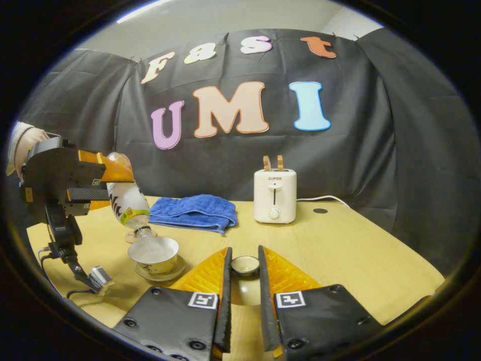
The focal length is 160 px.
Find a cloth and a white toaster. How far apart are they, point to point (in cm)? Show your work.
Cloth: at (202, 212), depth ≈ 47.6 cm
White toaster: at (276, 183), depth ≈ 45.3 cm
Difference across the image ≈ 24.1 cm
Depth difference = 47.6 - 45.3 = 2.3 cm
Total distance = √(difference across the image² + depth difference²) = √(24.1² + 2.3²) = 24.2 cm
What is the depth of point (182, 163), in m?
0.861
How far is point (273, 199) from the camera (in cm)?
46.4
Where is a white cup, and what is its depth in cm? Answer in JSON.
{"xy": [151, 252], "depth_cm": 20.1}
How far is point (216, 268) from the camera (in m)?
0.101
